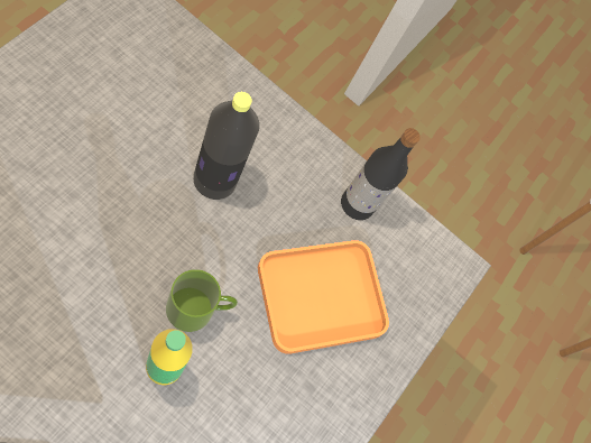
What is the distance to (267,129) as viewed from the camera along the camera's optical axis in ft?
5.227

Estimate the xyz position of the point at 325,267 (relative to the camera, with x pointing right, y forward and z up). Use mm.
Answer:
(61, 1503, -92)

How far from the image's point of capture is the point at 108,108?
1522 millimetres

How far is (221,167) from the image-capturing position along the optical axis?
4.510 feet

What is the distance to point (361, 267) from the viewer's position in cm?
152.2

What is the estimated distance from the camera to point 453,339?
2.473m

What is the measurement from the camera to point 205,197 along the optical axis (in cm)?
150.0

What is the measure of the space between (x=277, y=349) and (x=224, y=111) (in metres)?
0.457

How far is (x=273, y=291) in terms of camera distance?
1457 mm

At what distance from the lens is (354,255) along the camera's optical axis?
1.529 m

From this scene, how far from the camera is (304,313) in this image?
1455 mm

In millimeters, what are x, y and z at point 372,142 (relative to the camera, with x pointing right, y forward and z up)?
(277, 2687, 281)

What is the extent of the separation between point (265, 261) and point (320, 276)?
113 mm

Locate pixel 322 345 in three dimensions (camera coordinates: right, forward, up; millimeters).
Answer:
(51, 1420, -235)
